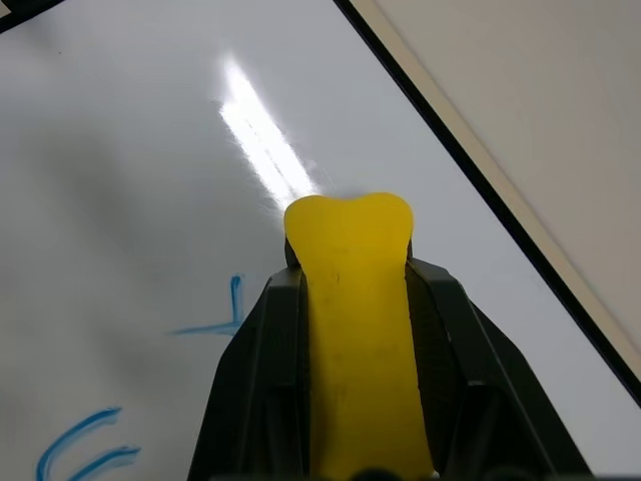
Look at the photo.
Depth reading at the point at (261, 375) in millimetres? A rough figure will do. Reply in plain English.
From the look of it, the point at (261, 375) is 63 millimeters from the camera.
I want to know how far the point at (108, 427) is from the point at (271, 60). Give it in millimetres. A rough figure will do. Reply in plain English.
Straight-line distance, the point at (108, 427) to the point at (271, 60): 127 millimeters.
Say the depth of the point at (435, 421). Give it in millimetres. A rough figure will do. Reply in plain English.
The z-distance from the camera to the point at (435, 421) is 73 millimeters.
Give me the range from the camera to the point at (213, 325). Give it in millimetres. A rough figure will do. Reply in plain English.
The scene depth at the point at (213, 325) is 120 millimeters.
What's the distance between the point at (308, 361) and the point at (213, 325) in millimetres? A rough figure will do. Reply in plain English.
The estimated distance from the point at (213, 325) to the point at (308, 361) is 48 millimeters.
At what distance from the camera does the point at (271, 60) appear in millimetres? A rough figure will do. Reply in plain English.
The range from the camera to the point at (271, 60) is 134 millimeters.
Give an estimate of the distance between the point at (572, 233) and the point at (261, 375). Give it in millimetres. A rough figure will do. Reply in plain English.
The Euclidean distance from the point at (572, 233) to the point at (261, 375) measures 119 millimeters.
